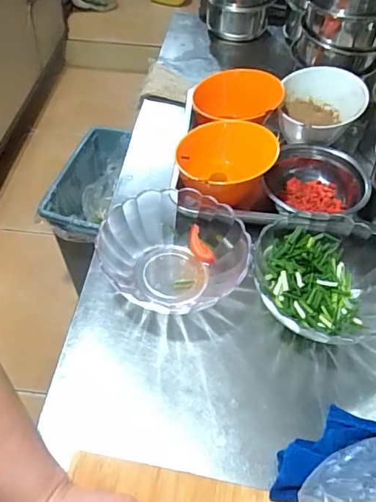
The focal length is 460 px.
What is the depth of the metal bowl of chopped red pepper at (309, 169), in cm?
70.8
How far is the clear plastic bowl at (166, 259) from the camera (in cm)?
61.6
